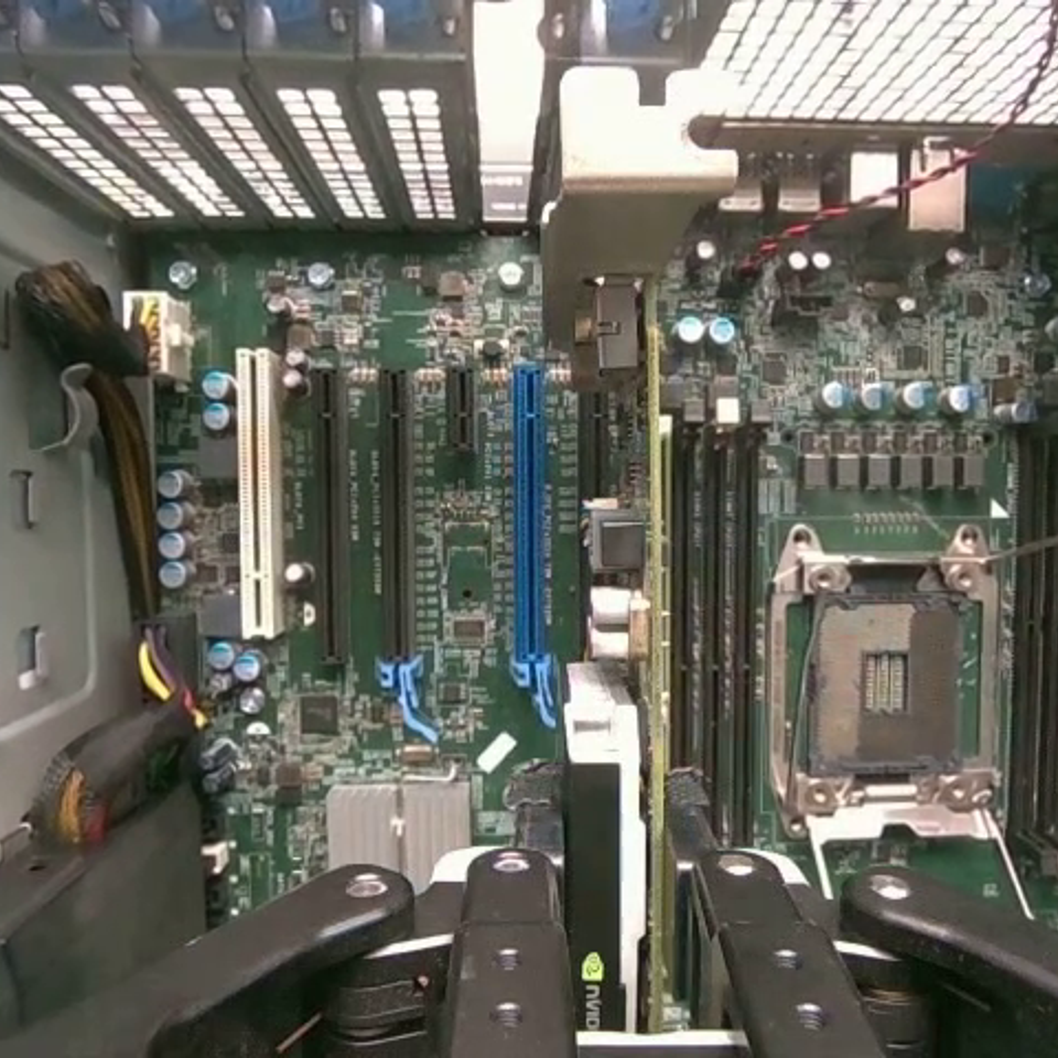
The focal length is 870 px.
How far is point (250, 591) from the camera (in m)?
0.257
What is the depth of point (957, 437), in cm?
28.0
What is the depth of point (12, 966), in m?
0.159
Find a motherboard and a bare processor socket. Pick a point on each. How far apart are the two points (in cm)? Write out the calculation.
Motherboard: pixel (450, 552), depth: about 27.3 cm
Bare processor socket: pixel (882, 673), depth: about 28.3 cm
Gap across the image: about 14.5 cm
Depth gap = 28.3 - 27.3 = 1.0 cm
Distance = sqrt(gap across the image^2 + depth gap^2) = sqrt(14.5^2 + 1.0^2) = 14.5 cm
